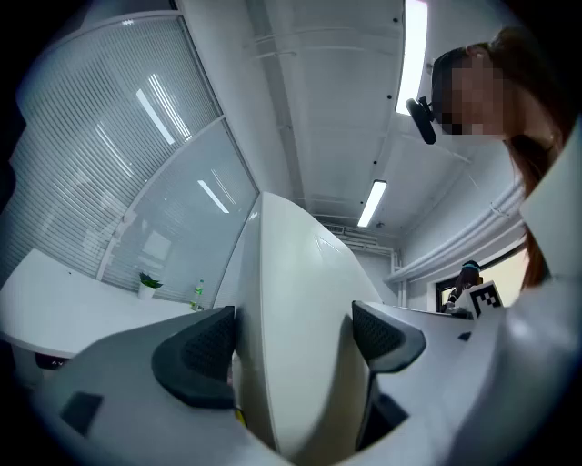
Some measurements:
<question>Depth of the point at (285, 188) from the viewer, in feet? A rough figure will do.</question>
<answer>Roughly 9 feet</answer>
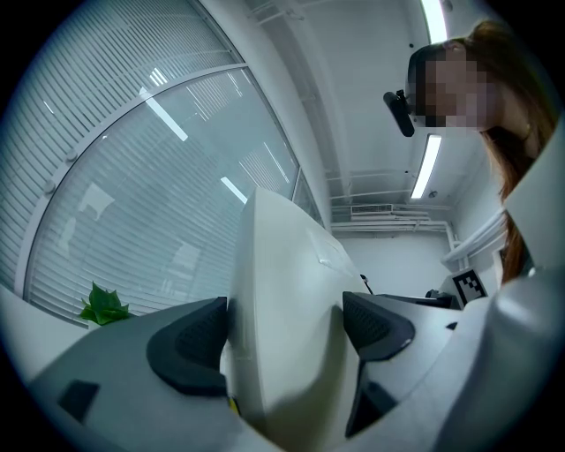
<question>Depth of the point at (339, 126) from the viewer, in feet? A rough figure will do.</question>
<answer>Roughly 5 feet</answer>
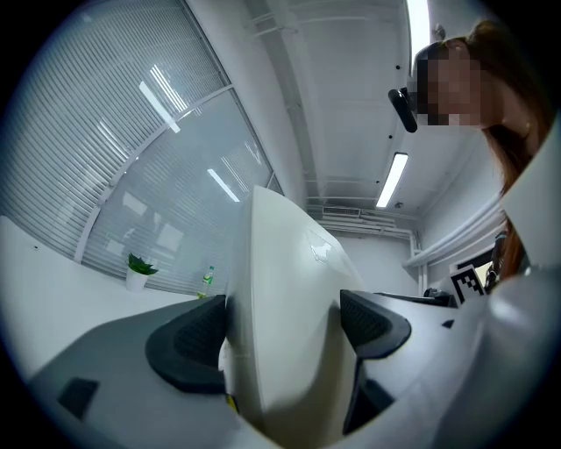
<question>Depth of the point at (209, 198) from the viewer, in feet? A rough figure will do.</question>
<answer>Roughly 3 feet</answer>
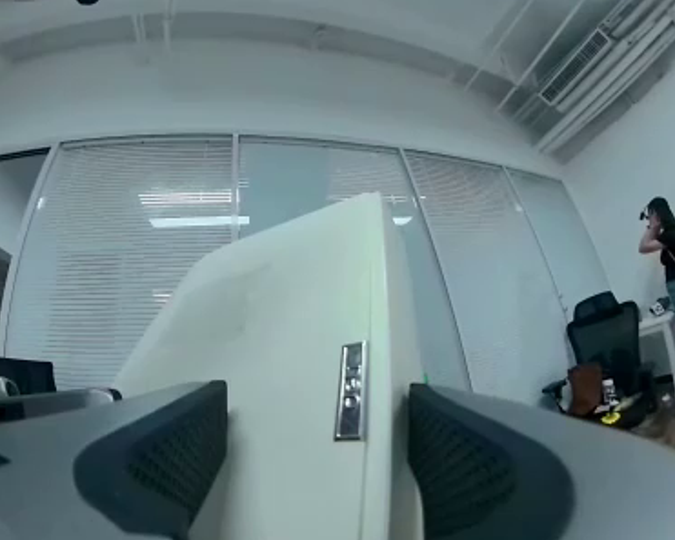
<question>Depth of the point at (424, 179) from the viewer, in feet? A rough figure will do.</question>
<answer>Roughly 6 feet</answer>
